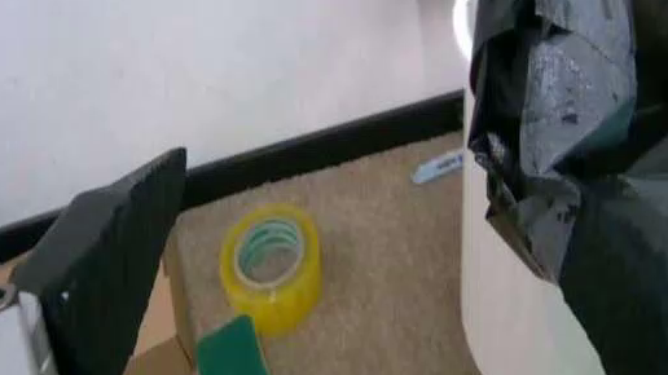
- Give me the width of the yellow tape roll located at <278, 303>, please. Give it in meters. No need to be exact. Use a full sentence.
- The true width of the yellow tape roll located at <278, 303> is 0.12 m.
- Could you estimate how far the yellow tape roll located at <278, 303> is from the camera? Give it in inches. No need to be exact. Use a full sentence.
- Relative to the camera, the yellow tape roll located at <278, 303> sits at a depth of 19 in.
